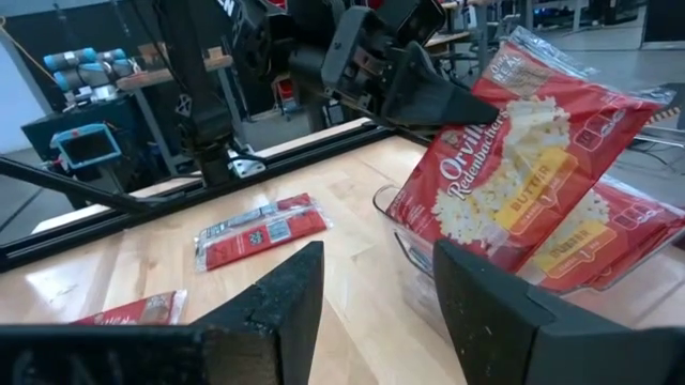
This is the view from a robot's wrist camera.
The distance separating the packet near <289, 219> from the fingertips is 14.7in.
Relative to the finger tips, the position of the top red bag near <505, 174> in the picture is higher.
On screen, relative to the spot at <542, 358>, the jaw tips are higher.
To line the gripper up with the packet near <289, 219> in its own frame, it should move 3.4in to the left and 5.6in down.
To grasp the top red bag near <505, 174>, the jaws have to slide right.
